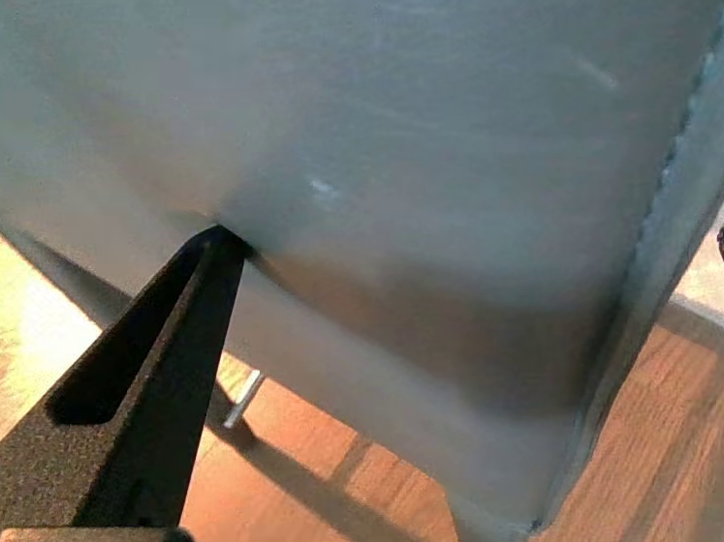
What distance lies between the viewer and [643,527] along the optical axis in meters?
0.683

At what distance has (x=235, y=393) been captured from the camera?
2.798 ft

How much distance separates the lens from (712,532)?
0.664 m

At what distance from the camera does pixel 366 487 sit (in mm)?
758
